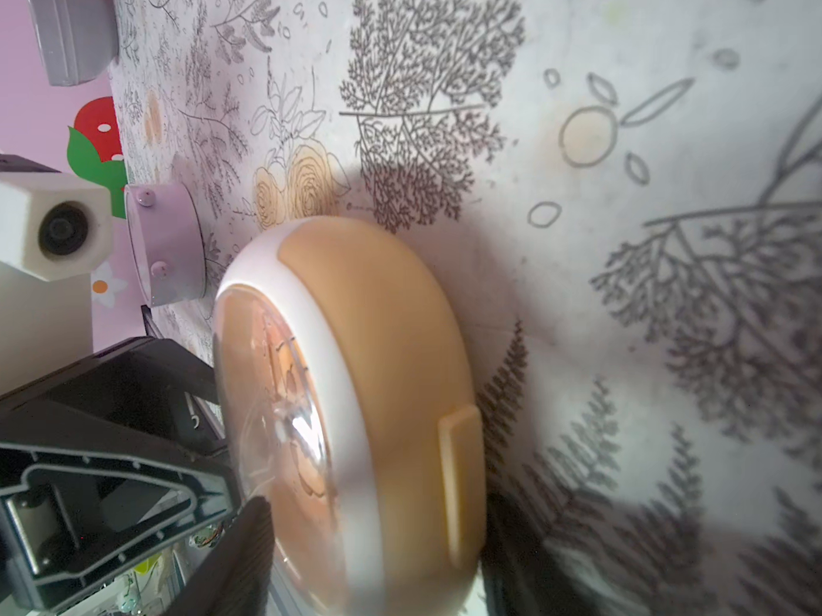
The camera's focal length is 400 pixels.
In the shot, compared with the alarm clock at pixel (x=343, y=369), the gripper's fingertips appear lower.
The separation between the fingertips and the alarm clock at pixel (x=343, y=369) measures 4.2 centimeters.
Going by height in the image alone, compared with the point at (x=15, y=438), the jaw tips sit lower.
